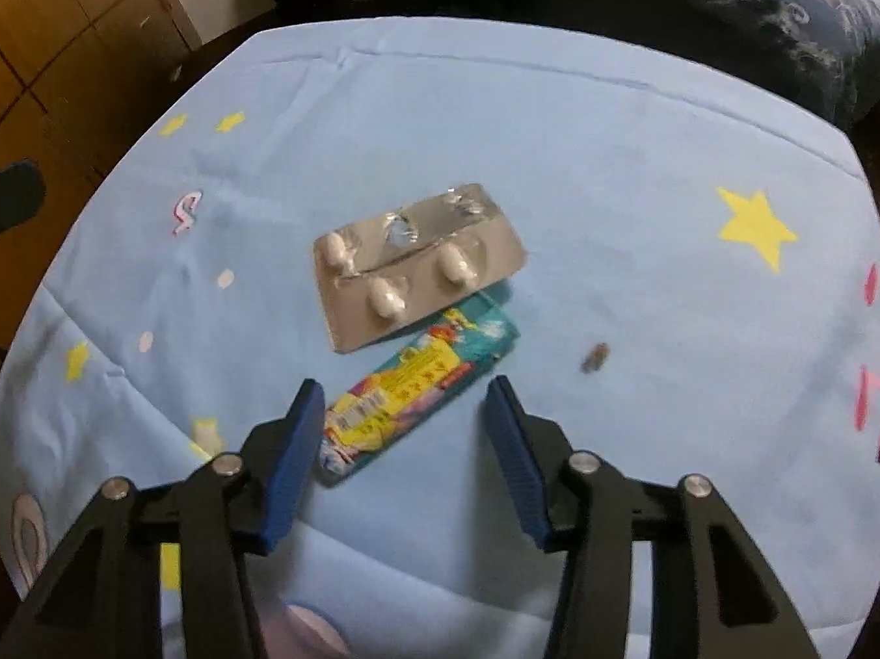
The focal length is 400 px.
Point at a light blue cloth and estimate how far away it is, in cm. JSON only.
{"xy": [635, 146], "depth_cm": 16.5}
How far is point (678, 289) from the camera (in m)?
0.127
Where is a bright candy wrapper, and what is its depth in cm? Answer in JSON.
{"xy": [413, 390], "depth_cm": 12.1}
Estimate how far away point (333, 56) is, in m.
0.265
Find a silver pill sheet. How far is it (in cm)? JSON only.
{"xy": [417, 266], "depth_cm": 14.7}
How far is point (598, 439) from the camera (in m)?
0.110
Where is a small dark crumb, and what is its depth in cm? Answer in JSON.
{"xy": [596, 357], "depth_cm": 12.3}
